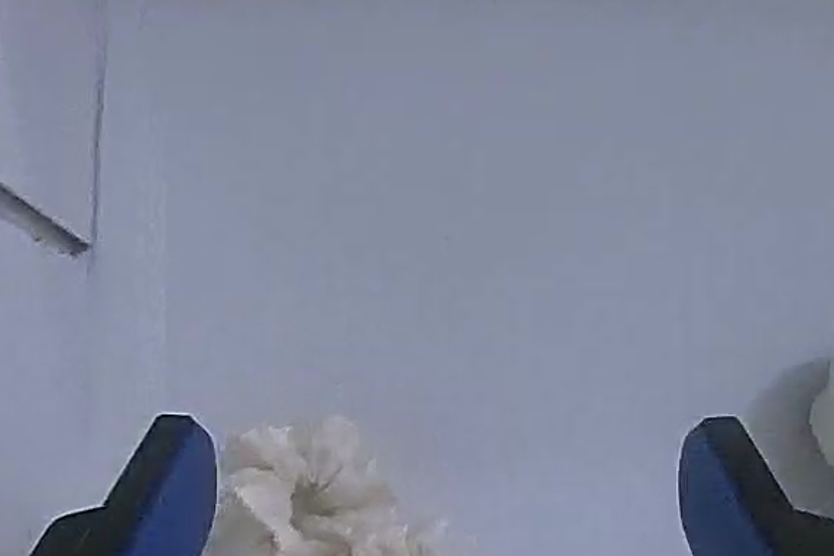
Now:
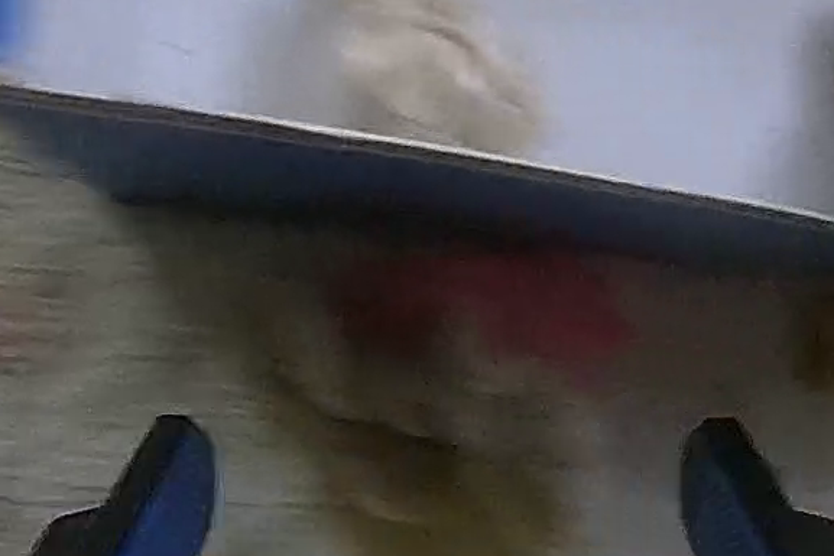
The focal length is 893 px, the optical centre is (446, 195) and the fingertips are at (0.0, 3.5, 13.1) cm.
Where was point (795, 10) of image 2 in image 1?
[747, 383]
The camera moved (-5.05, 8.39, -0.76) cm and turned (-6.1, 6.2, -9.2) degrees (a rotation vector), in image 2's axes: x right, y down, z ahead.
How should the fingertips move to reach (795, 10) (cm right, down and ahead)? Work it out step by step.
Match in image 1: (747, 383)
Lens distortion: too large to triangulate
Depth by eye ≈ 23.0 cm
Right of the camera ≈ 9.6 cm
Down from the camera ≈ -5.1 cm
From the fingertips = (right, down, depth) − fingertips = (9.6, -5.1, 23.0) − (0.0, 3.5, 13.1) = (9.6, -8.6, 9.9) cm
Would the fingertips close on that exact spot? no
